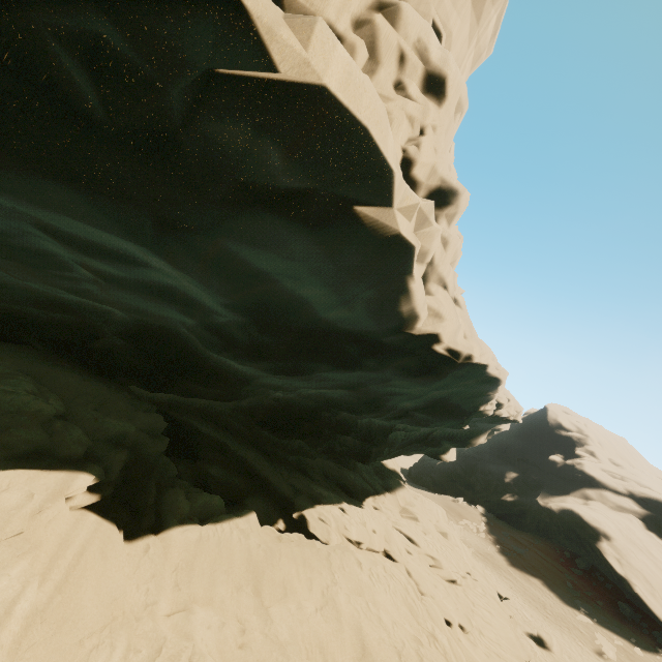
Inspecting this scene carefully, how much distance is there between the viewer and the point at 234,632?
5918 mm

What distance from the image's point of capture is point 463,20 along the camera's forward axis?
1723 cm

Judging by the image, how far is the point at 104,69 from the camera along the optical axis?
2.23 m

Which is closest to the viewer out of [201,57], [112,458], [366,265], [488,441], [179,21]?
[179,21]

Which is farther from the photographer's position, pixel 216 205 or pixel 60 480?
pixel 60 480

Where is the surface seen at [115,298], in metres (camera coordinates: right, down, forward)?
(-4.55, -0.69, 6.98)

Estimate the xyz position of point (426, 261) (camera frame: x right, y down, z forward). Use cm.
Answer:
(188, -137, 649)

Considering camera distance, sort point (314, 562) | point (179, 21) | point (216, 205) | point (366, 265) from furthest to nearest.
point (314, 562) → point (366, 265) → point (216, 205) → point (179, 21)

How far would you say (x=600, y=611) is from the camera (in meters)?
29.5

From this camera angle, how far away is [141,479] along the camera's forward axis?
7.32m

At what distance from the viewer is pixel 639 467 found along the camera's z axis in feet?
158

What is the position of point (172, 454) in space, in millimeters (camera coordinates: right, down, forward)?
(-6963, 5421, 14516)

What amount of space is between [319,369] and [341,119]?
629cm

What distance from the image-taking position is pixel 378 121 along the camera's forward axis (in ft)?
10.5

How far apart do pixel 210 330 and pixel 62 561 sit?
14.6 feet

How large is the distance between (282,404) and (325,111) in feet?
41.4

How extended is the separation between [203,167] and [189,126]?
0.34 meters

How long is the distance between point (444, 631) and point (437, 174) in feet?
35.3

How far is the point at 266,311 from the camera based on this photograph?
6.10 m

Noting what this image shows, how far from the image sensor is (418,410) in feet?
41.3

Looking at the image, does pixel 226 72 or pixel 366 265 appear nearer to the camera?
pixel 226 72

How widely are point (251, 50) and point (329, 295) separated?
12.4 ft

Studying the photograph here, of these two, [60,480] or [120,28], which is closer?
[120,28]
